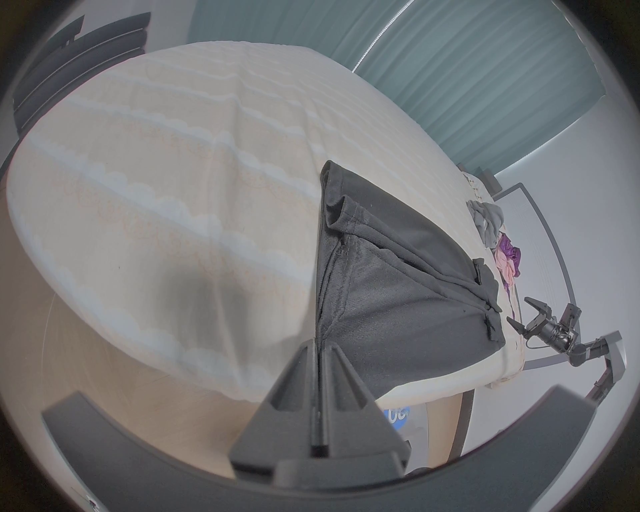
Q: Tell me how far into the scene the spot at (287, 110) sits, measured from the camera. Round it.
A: 19 cm
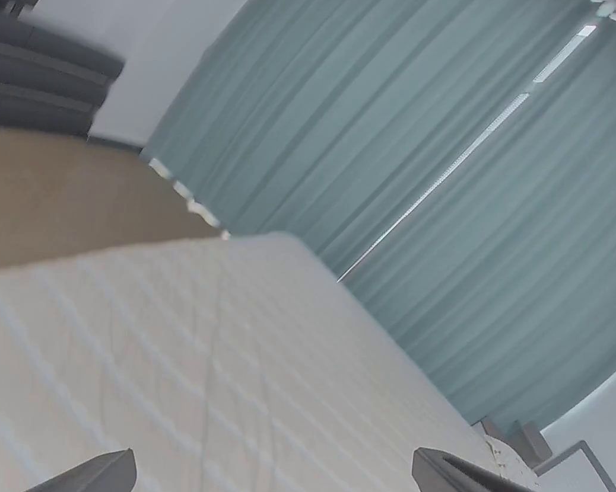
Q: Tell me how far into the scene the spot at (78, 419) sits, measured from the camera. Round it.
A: 22 cm
